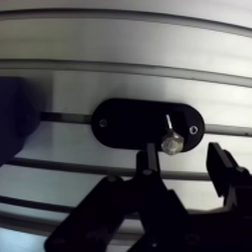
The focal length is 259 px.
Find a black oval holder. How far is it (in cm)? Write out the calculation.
Position in the image: (130, 123)
Endpoints: (90, 121), (204, 129)
Span in pixels = √((204 − 90)² + (129 − 121)²) = 114 px
Actual span ≈ 10.3 cm
Depth = focal length × actual span / span in pixels = 259 × 10.3 / 114 = 23.4 cm
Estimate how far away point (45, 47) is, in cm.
22.2
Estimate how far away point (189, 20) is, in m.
0.225
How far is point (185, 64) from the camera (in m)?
0.229
